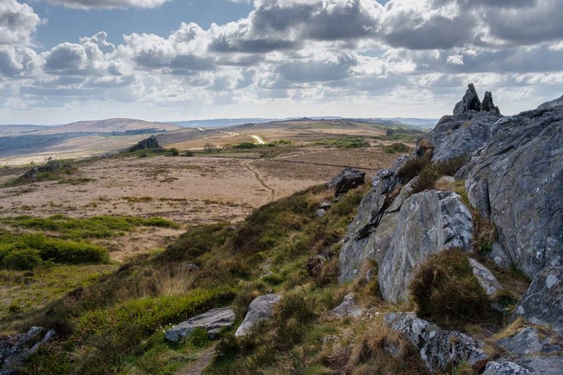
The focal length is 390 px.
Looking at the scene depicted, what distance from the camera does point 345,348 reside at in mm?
6562

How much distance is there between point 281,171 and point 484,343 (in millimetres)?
71577

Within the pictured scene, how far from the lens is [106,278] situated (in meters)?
20.5

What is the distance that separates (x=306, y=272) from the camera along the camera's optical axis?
12.7 meters

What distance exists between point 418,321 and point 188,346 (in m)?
6.04

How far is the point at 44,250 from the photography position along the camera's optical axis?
2870 cm

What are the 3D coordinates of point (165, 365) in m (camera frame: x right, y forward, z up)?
(-2.57, 8.70, -3.96)

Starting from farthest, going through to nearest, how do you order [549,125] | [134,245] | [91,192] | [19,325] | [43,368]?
[91,192] > [134,245] > [19,325] > [43,368] > [549,125]

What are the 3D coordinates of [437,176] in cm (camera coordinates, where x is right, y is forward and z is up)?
(438, 1080, 32)

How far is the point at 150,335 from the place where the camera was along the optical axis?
1036cm

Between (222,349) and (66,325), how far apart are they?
6.48 m

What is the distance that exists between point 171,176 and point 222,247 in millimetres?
55978

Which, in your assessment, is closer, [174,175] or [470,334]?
[470,334]

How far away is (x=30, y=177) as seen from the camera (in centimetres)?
6970

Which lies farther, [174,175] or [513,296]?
[174,175]

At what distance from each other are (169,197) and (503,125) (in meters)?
47.1

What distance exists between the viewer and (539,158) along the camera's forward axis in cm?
695

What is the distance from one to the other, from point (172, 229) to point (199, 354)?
29295mm

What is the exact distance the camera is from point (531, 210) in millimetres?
6339

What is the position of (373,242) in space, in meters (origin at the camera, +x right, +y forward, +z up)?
(2.43, 10.21, -1.47)

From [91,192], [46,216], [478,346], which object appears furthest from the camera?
[91,192]

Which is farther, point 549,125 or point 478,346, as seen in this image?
point 549,125

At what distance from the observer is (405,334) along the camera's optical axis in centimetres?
559
